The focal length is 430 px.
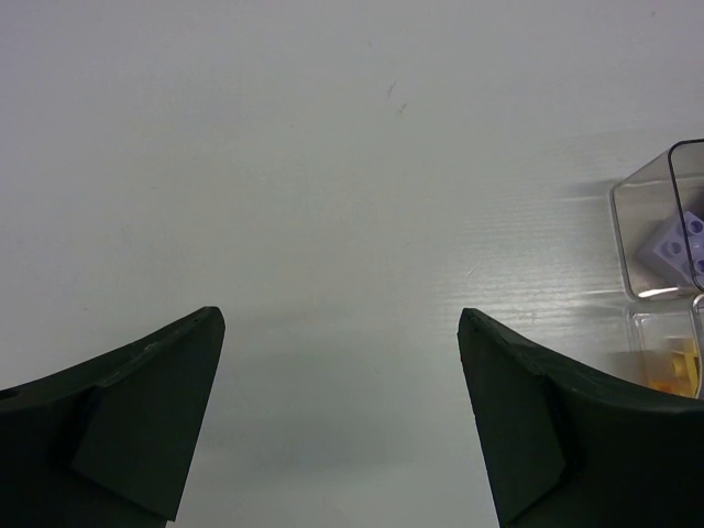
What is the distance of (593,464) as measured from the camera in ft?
0.22

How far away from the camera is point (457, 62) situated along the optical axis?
0.29 meters

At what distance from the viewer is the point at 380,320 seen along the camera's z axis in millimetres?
273

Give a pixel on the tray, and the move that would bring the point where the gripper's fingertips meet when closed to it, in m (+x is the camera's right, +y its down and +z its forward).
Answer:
(661,221), offset (0.196, -0.046, 0.113)

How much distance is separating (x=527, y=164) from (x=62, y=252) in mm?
325

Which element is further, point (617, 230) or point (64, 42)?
point (64, 42)

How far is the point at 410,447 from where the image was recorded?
260 mm

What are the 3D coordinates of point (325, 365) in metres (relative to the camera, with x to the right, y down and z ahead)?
(-0.019, 0.061, 0.272)

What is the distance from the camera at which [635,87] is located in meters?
0.28

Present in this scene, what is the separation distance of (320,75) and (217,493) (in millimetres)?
286

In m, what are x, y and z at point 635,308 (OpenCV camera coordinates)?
(0.170, 0.023, 0.258)

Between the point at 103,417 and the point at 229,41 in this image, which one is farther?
the point at 229,41

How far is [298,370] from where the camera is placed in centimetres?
27.3

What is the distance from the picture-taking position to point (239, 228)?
0.29 metres

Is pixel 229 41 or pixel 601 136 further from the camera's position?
pixel 229 41

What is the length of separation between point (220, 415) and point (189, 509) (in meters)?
0.06

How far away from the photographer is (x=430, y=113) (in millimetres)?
289

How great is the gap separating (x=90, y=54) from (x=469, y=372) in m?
0.36
